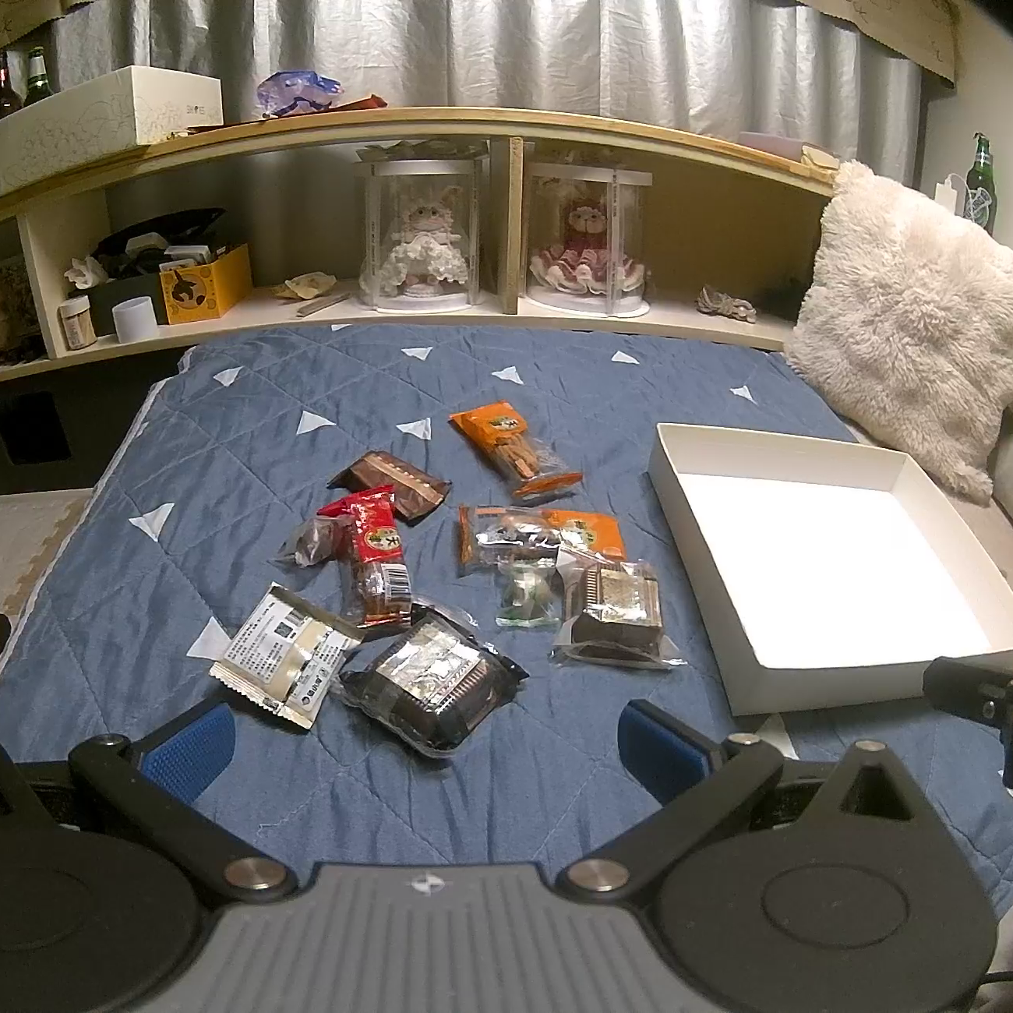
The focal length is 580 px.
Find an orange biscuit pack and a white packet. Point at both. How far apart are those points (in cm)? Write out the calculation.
Orange biscuit pack: at (513, 452), depth ≈ 49.1 cm
White packet: at (284, 654), depth ≈ 33.1 cm
Offset in the image plane ≈ 21.8 cm
Depth offset = 49.1 - 33.1 = 16.0 cm
Distance = sqrt(offset in the image plane^2 + depth offset^2) = sqrt(21.8^2 + 16.0^2) = 27.0 cm
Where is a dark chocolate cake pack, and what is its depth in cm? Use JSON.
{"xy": [428, 682], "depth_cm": 31.7}
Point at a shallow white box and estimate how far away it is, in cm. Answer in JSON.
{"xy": [700, 545], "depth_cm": 38.8}
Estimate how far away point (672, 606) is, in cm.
39.9
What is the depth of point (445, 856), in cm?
26.8
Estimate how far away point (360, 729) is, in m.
0.325
